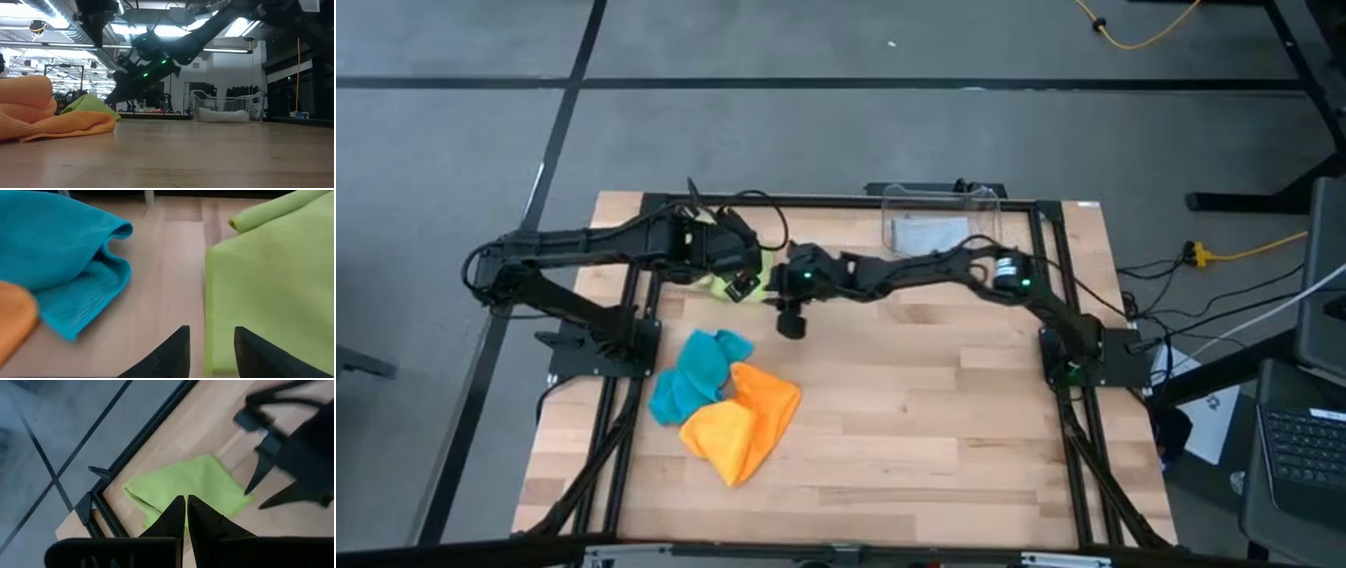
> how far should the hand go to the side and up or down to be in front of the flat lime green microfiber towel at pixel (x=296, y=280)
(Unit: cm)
Just 7.3 cm to the right and 1.6 cm up.
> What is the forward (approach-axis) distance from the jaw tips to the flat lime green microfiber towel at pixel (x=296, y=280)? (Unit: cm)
About 6.9 cm, forward only.
